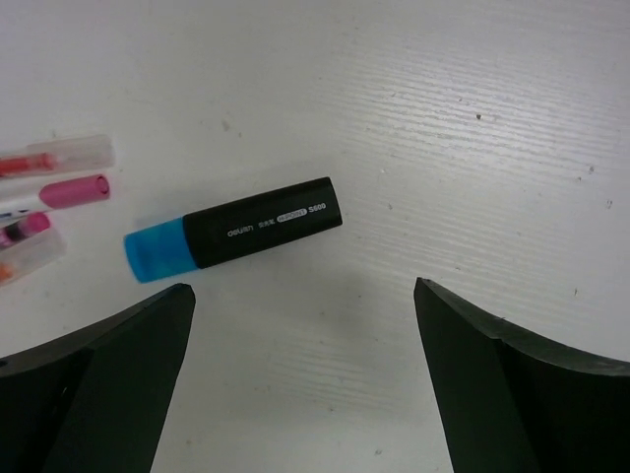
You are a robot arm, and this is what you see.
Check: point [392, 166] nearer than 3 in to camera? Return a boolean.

false

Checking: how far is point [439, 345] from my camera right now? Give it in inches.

4.8

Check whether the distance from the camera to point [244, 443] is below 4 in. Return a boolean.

false

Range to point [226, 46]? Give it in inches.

7.2

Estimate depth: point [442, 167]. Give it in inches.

7.2

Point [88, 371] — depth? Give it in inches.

3.2

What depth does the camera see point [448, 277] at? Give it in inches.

7.5

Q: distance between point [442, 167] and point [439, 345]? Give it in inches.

3.7

